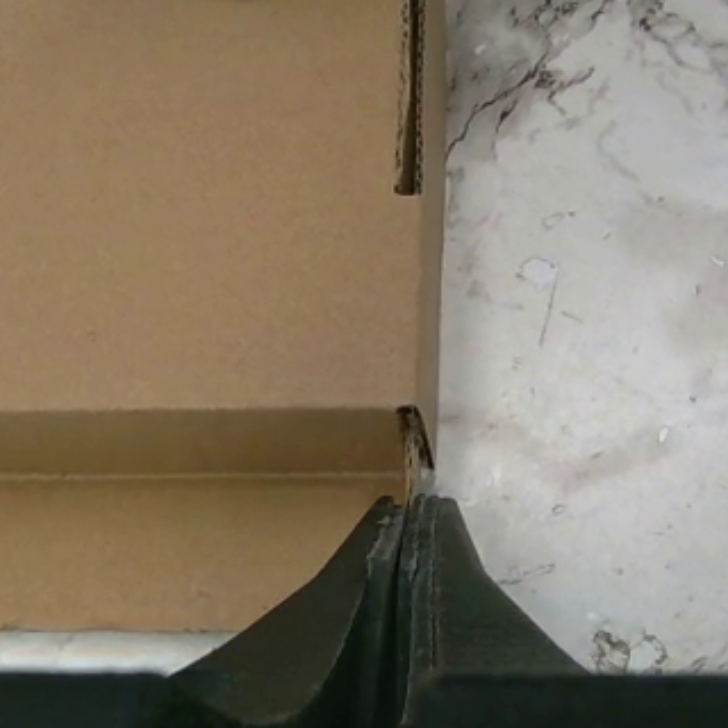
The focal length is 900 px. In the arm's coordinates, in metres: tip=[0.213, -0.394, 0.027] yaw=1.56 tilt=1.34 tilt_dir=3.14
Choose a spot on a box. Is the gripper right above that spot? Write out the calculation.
Box: at (78, 214)
Where the gripper would land: (417, 545)
Error right in the image: about -0.057 m
Error up in the image: about 0.049 m
Image right, in the arm's axes = (cos(yaw), sin(yaw)) = (cos(1.56), sin(1.56)) = (0.011, 1.000)
Image up, in the arm's axes = (-sin(yaw), cos(yaw)) = (-1.000, 0.011)
Move = error right * image right + error up * image up = -0.057 * (0.011, 1.000) + 0.049 * (-1.000, 0.011) = (-0.050, -0.056) m
New position = tip + move = (0.213, -0.394) + (-0.050, -0.056) = (0.163, -0.450) m
Distance to move = sqrt((-0.050)^2 + (-0.056)^2) = 0.075 m
Lined up (within 0.02 m)? 0.075 >= 0.02, so no
